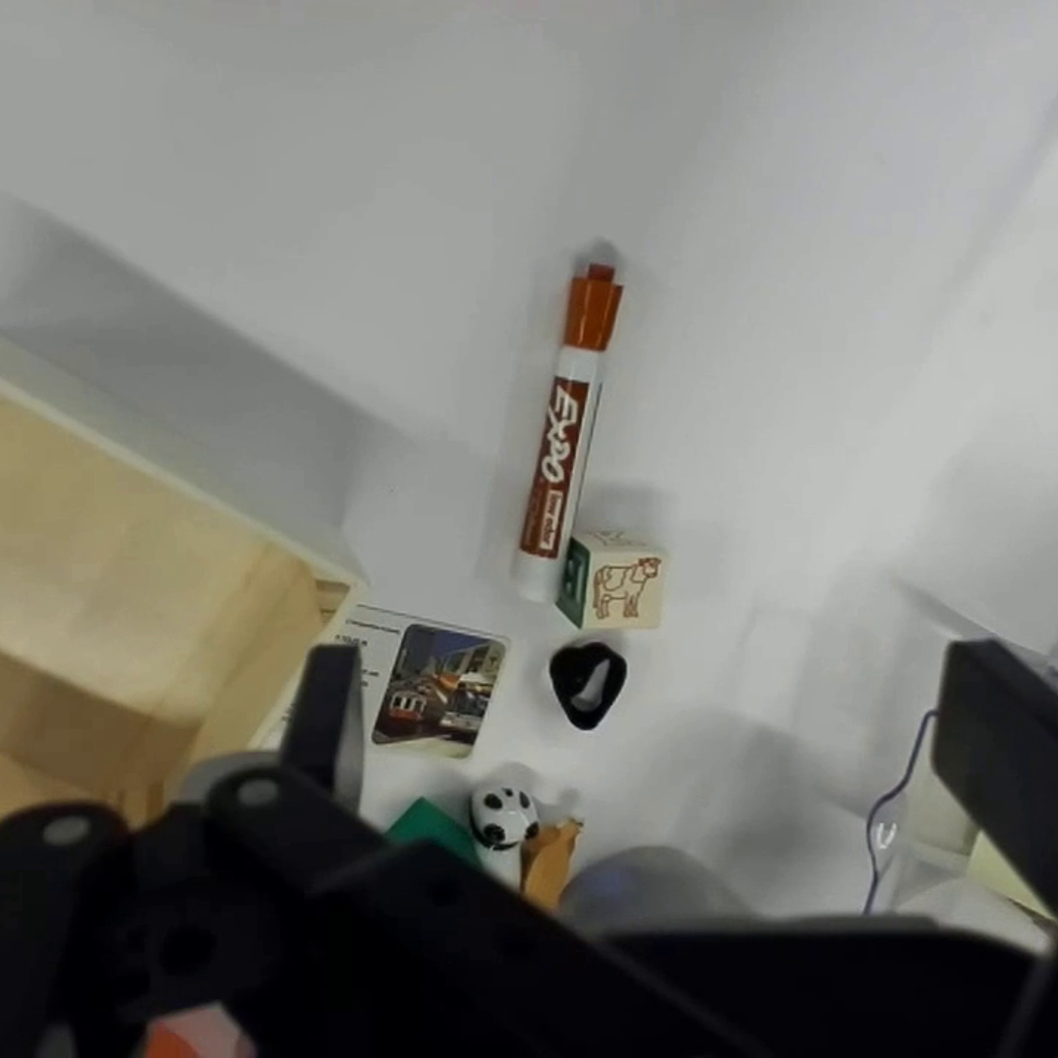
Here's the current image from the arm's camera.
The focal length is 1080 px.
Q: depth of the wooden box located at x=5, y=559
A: 35.7 centimeters
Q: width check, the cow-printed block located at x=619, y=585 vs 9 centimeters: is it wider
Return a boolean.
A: False
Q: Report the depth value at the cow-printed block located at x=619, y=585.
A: 38.6 centimeters
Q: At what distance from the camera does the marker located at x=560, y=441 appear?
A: 37.7 centimeters
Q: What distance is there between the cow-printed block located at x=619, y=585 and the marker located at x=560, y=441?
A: 5.6 centimeters
